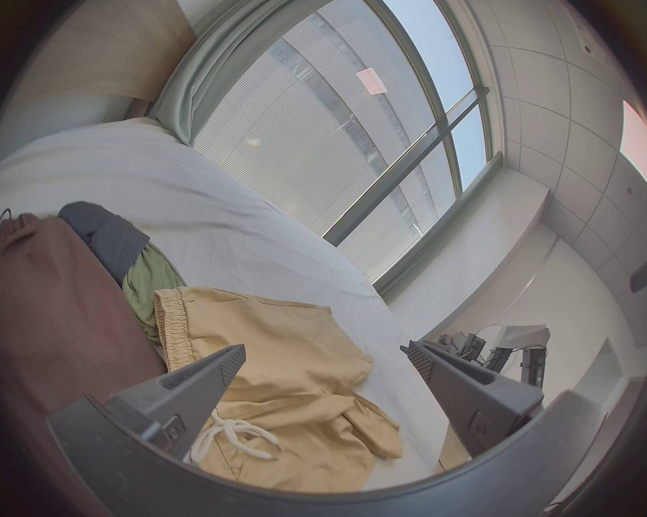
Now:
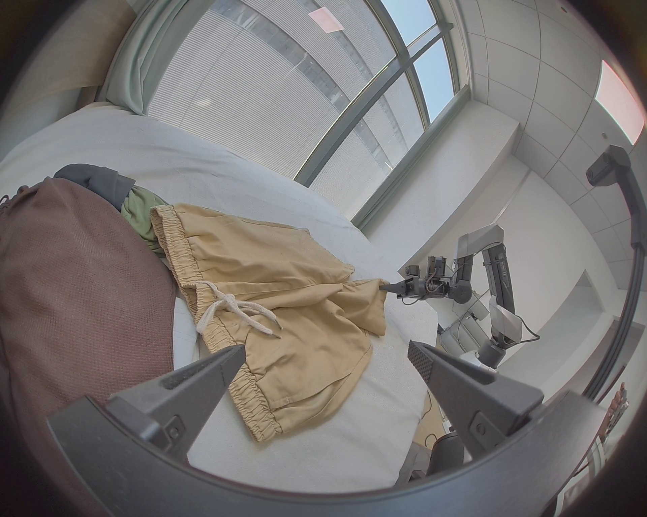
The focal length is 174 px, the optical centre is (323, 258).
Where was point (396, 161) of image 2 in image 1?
[426, 227]
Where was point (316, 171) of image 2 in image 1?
[348, 230]
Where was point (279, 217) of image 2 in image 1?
[302, 291]
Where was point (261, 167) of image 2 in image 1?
[294, 222]
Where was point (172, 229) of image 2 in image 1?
[174, 327]
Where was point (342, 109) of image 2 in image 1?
[380, 173]
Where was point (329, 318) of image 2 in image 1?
[335, 436]
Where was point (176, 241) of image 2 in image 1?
[177, 344]
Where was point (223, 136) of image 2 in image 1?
[262, 183]
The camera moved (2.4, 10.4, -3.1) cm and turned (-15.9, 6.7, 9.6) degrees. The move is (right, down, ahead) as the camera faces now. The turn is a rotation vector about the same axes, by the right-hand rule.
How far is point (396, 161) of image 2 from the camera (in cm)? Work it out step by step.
Match in image 1: (426, 227)
Lens distortion: too large to triangulate
Estimated depth ≈ 192.5 cm
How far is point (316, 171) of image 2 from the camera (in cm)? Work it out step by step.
Match in image 1: (348, 230)
Lens distortion: too large to triangulate
Estimated depth ≈ 143.8 cm
